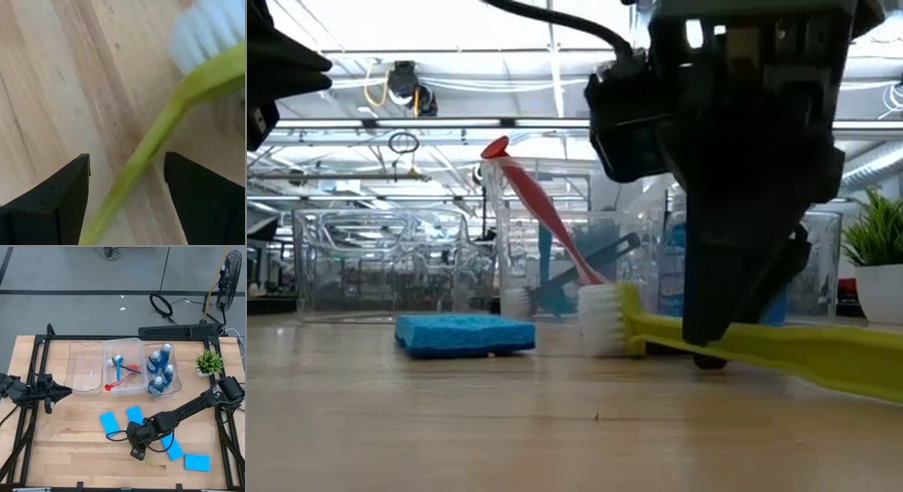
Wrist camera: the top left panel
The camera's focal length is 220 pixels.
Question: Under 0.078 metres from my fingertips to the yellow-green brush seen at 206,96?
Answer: Yes.

